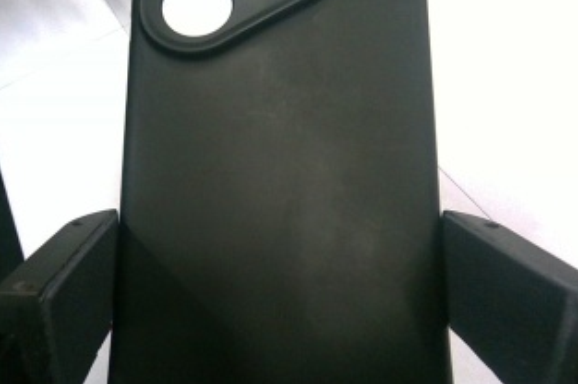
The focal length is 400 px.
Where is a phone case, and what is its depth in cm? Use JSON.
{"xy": [277, 222], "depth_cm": 8.1}
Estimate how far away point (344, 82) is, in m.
0.085
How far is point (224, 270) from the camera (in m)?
0.080
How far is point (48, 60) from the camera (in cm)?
27.5
